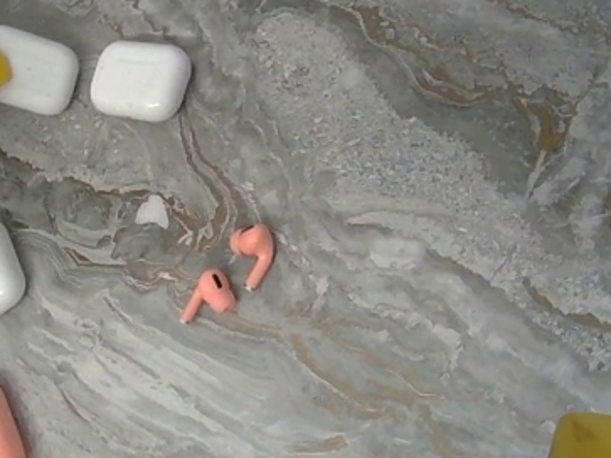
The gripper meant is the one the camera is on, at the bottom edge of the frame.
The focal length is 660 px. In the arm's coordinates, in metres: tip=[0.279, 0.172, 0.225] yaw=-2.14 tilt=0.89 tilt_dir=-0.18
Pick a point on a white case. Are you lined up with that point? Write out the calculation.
White case: at (41, 69)
Going straight down, the gripper lands at: (439, 439)
Gap right in the picture ≈ -0.206 m
Gap up in the picture ≈ 0.212 m
Picture right, in the arm's axes = (cos(yaw), sin(yaw)) = (cos(-2.14), sin(-2.14)) = (-0.539, -0.842)
Picture up, in the arm's axes = (-sin(yaw), cos(yaw)) = (0.842, -0.539)
Move = gap right × picture right + gap up × picture up = -0.206 × (-0.539, -0.842) + 0.212 × (0.842, -0.539) = (0.290, 0.059) m
Goal = tip + move = (0.279, 0.172) + (0.290, 0.059) = (0.569, 0.231) m
Distance to move = √(0.290² + 0.059²) = 0.296 m
Lined up (within 0.02 m)? 0.296 ≥ 0.02, so no
